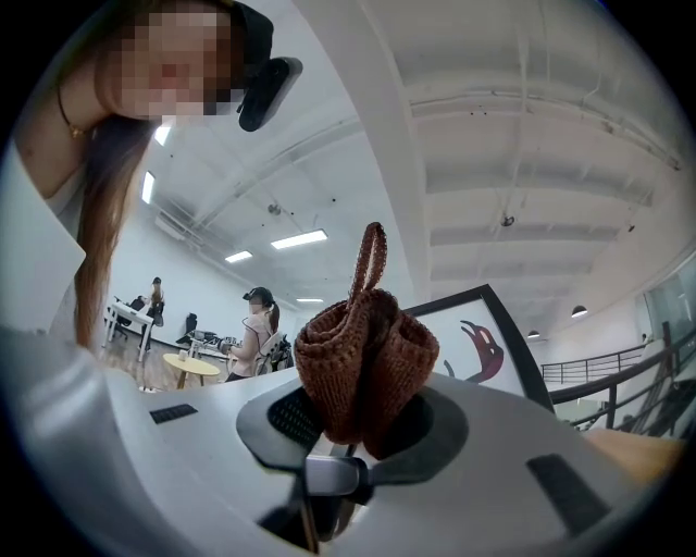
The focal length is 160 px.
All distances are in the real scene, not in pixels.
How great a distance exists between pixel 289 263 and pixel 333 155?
4.384 meters

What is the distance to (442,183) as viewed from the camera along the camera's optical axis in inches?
89.93

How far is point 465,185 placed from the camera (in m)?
2.121

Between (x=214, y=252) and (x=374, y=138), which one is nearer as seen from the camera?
(x=374, y=138)

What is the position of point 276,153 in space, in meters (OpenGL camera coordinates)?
(-1.194, 2.003, -2.091)

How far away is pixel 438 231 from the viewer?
3445 millimetres

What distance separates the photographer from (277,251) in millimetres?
5225

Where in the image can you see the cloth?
[364,349]

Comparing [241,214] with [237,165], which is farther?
[241,214]

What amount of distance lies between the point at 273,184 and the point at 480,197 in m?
3.924

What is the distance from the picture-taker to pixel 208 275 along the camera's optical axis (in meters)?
4.867

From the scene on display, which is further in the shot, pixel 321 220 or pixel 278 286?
pixel 278 286

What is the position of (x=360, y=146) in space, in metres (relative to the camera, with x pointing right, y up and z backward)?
(0.119, 1.966, -2.018)

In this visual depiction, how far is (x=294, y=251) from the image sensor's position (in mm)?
5078

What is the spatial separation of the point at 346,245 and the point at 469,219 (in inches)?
119.29

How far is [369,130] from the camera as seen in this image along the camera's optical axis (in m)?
0.647

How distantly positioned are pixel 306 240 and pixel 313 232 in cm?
33.0

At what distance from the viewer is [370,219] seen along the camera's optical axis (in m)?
3.455
